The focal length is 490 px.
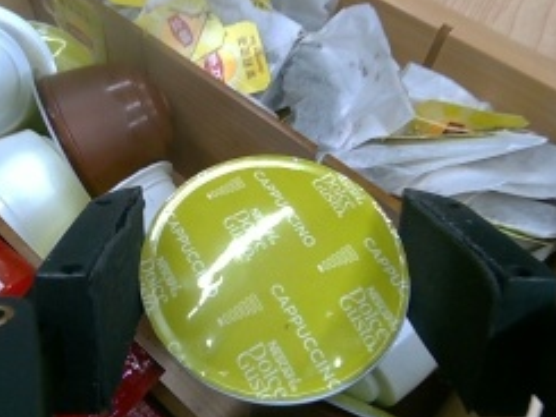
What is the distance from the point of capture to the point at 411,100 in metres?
0.15

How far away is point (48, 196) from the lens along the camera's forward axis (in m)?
0.13

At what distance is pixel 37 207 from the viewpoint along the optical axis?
0.437ft

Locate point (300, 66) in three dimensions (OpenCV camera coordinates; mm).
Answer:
(7, -49, 170)

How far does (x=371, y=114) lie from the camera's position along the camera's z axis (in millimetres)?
149

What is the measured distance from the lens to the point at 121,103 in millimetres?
143

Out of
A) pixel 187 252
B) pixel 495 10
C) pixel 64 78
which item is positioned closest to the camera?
pixel 187 252

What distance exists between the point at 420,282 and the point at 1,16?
0.523 feet

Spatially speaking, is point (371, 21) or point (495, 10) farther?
point (495, 10)

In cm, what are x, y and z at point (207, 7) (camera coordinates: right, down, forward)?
(-2.6, -7.4, 17.8)

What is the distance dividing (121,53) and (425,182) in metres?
0.11

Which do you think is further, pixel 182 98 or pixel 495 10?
pixel 495 10

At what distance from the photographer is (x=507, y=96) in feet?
0.54

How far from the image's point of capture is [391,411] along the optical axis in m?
0.14

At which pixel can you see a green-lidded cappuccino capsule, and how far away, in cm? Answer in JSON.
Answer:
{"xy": [275, 275], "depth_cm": 8.5}

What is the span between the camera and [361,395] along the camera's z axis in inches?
4.97

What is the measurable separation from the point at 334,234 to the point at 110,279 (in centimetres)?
4.1
